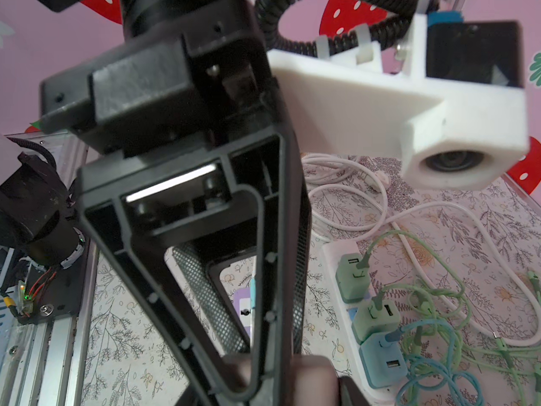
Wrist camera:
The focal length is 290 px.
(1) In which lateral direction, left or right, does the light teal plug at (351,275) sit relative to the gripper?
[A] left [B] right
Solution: B
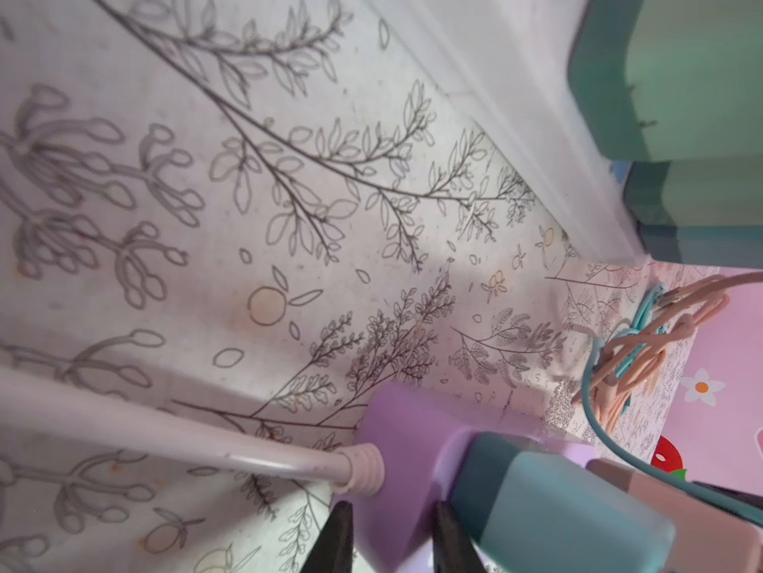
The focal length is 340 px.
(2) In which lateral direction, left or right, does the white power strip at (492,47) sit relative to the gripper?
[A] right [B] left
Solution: A
